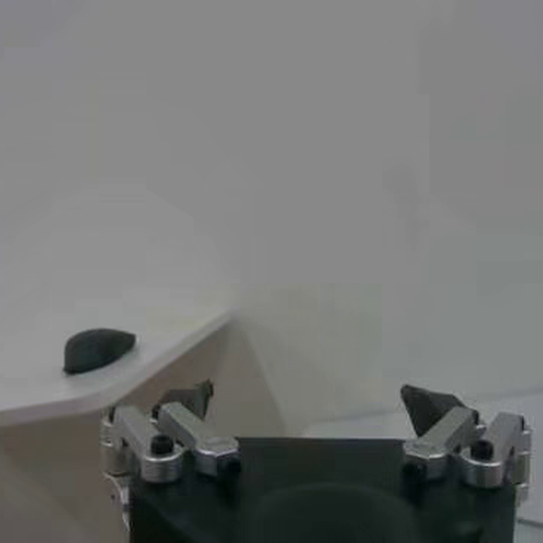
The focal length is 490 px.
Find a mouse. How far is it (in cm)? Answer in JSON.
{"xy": [96, 347], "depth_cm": 56.2}
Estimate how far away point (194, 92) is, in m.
0.694
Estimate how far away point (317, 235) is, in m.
0.702
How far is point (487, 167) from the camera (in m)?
0.638
